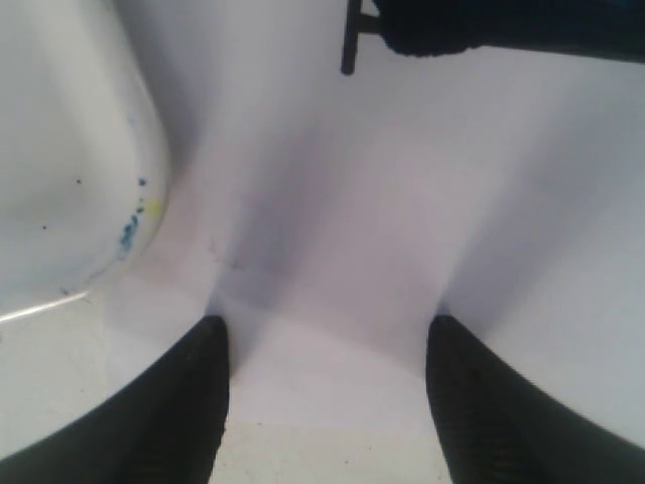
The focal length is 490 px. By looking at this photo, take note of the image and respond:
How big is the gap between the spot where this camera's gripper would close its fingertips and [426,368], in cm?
2.4

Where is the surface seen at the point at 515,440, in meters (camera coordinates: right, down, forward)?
(0.028, 0.031, 0.071)

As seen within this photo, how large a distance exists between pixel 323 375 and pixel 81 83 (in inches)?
3.42

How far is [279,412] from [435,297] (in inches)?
2.00

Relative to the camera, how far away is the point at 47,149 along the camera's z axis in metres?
0.109

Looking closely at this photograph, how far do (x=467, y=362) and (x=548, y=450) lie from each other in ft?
0.088

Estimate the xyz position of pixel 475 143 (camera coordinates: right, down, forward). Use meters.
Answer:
(0.034, -0.017, 0.108)

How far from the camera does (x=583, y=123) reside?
0.350 ft

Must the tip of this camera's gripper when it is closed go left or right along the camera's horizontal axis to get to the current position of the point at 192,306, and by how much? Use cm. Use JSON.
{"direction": "left", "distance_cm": 3.3}

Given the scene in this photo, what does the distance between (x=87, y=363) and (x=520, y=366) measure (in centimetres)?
10.9

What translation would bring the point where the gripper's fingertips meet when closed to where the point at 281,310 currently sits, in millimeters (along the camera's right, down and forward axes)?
(-11, -10, 2)

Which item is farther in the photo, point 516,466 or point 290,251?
point 290,251

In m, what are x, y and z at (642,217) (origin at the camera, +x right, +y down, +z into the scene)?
(0.072, -0.001, 0.112)

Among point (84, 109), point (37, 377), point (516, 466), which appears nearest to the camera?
point (516, 466)

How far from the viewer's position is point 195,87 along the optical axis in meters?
0.106

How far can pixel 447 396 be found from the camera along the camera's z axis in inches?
4.07

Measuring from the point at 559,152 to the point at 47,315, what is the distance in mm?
126

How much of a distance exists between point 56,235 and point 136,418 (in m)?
0.055

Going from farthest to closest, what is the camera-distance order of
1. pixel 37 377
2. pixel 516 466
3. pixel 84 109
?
1. pixel 37 377
2. pixel 84 109
3. pixel 516 466

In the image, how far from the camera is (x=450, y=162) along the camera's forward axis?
0.110 m

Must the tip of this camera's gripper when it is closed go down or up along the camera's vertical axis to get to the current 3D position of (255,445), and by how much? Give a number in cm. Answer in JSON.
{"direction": "down", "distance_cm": 2.8}

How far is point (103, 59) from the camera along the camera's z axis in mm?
96

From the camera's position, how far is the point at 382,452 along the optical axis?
13.3 cm

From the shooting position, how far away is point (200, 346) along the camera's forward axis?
0.099 m

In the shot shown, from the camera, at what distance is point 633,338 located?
0.121 m

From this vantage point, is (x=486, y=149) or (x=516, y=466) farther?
(x=486, y=149)
